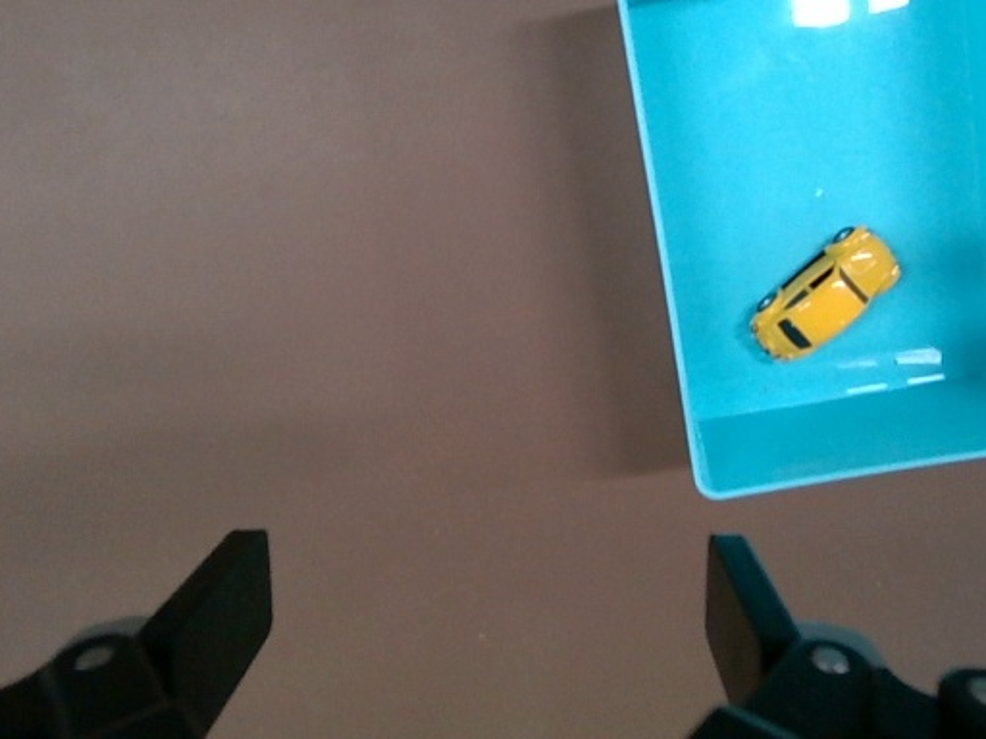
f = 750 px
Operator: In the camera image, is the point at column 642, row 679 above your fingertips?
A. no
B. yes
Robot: A. no
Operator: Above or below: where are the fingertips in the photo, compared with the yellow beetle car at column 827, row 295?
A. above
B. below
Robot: B. below
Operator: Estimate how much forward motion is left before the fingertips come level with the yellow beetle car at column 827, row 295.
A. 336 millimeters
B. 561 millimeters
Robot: A. 336 millimeters
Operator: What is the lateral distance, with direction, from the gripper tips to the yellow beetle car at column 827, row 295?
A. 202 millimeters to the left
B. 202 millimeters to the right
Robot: B. 202 millimeters to the right
